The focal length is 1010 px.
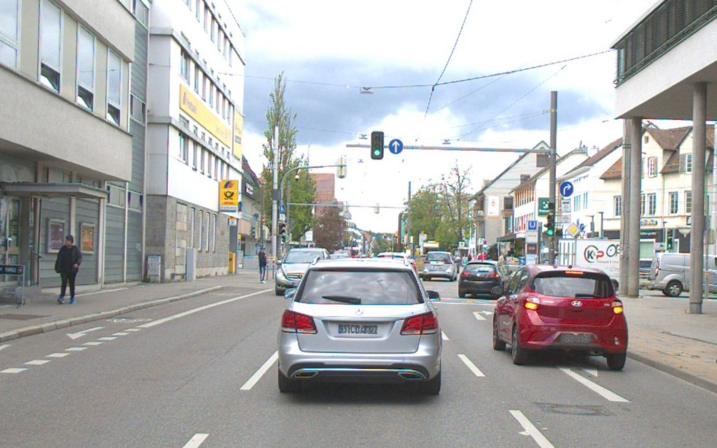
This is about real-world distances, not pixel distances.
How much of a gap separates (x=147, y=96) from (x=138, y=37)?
647cm

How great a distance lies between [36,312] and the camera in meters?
23.5

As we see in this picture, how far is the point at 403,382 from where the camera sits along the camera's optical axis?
33.6 feet

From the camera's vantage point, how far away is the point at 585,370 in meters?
14.4

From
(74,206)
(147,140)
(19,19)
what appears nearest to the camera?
(19,19)

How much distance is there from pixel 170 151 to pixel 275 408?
33.7 metres

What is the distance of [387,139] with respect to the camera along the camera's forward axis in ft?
131

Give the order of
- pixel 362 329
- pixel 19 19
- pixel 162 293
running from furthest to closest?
pixel 162 293
pixel 19 19
pixel 362 329

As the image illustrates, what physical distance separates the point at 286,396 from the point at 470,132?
97.7ft

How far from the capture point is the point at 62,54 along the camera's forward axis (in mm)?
28267

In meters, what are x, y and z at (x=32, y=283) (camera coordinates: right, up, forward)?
(-8.96, -1.58, 28.16)

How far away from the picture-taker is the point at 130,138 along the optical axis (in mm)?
35616

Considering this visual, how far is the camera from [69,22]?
1137 inches

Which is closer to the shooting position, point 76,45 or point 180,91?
point 76,45

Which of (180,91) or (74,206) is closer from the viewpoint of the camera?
(74,206)

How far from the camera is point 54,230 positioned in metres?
31.3

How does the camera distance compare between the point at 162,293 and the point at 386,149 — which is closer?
the point at 162,293

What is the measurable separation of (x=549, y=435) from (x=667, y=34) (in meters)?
26.7

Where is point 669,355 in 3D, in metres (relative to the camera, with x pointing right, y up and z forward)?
(5.15, -2.08, 16.59)

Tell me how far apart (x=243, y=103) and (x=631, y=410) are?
2280 inches

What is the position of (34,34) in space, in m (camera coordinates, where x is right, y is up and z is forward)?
(-8.19, 4.57, 25.96)

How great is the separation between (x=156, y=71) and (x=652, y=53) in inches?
801

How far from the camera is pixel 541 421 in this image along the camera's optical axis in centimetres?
970
